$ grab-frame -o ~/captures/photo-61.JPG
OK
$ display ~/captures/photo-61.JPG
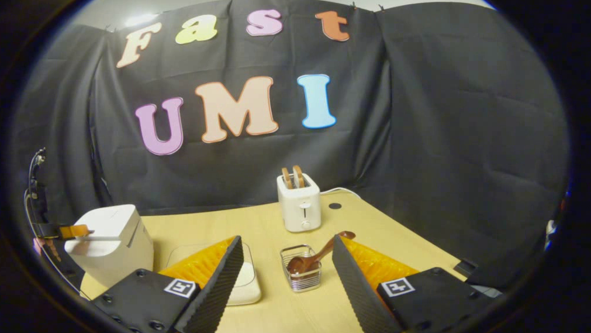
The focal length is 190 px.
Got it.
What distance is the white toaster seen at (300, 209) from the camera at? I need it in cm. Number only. 59
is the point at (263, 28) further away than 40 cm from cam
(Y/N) Y
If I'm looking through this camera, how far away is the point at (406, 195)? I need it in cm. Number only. 97
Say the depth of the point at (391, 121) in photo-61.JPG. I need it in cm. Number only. 101
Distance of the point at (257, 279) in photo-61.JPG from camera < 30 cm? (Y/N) N
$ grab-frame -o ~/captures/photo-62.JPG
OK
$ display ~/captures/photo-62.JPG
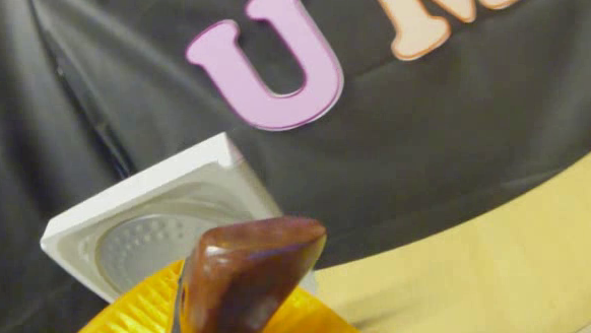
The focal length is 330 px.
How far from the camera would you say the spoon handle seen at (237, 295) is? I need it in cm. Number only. 6
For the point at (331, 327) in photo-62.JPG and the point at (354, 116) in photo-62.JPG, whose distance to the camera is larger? point at (354, 116) in photo-62.JPG
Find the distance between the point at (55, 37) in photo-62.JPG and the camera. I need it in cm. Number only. 58
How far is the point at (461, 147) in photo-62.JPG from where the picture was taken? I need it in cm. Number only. 63
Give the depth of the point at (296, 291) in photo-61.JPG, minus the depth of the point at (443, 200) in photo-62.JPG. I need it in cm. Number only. -34
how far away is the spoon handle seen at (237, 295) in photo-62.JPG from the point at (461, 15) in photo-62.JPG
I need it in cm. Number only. 65
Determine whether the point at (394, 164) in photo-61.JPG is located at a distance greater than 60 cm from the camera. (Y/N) Y
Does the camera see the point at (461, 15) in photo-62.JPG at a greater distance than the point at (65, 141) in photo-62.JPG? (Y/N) N
